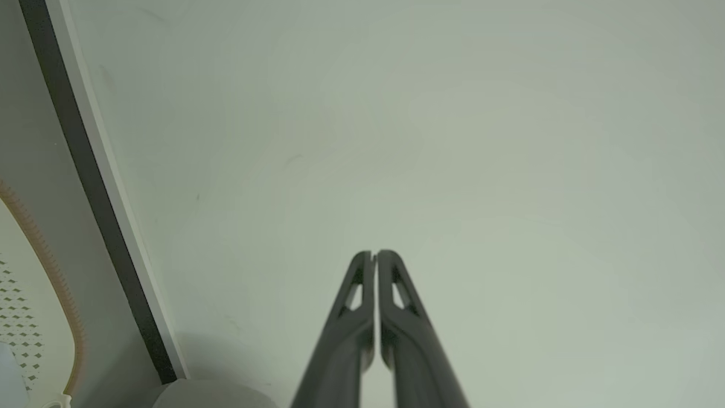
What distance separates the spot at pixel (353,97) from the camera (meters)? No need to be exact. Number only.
0.56
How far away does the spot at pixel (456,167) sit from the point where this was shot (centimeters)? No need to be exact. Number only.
61
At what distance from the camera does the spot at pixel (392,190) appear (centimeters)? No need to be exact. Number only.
63
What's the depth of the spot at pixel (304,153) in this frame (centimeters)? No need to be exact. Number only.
60
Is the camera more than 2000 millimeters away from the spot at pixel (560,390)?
no
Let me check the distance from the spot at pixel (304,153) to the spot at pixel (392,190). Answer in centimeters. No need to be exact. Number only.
16
